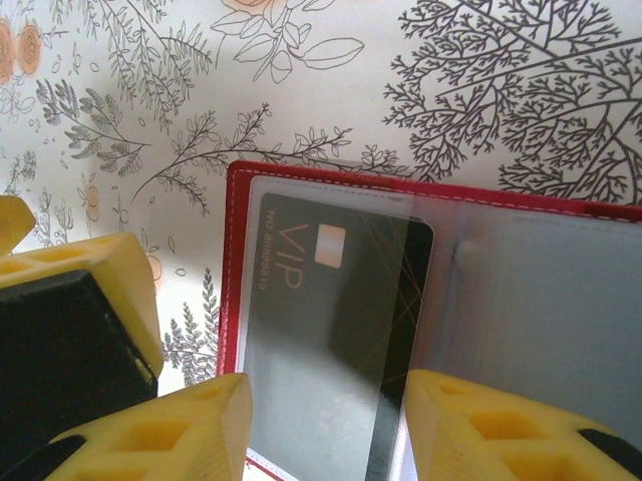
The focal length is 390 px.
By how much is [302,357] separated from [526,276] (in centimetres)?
6.9

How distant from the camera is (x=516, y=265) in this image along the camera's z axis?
0.09 metres

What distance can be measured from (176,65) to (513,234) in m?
0.14

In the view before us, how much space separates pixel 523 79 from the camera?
0.09 metres

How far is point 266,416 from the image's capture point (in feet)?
0.44

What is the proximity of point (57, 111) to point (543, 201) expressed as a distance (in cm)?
23.6

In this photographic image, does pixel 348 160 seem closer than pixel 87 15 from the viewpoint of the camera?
Yes

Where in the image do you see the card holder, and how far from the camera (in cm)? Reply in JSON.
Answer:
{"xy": [233, 261], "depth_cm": 13.7}

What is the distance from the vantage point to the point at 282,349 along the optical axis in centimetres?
12.7

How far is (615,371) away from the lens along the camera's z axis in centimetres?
8.1

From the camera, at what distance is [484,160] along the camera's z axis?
93 millimetres

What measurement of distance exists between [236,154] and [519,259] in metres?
0.10

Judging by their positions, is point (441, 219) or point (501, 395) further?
point (441, 219)

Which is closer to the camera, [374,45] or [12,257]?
[12,257]

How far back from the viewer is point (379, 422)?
11.0 cm

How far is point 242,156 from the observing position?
136 millimetres

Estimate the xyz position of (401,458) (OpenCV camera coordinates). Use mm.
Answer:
(21, 60, 107)

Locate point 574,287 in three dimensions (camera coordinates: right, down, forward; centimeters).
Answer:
(5.4, 1.0, 8.3)
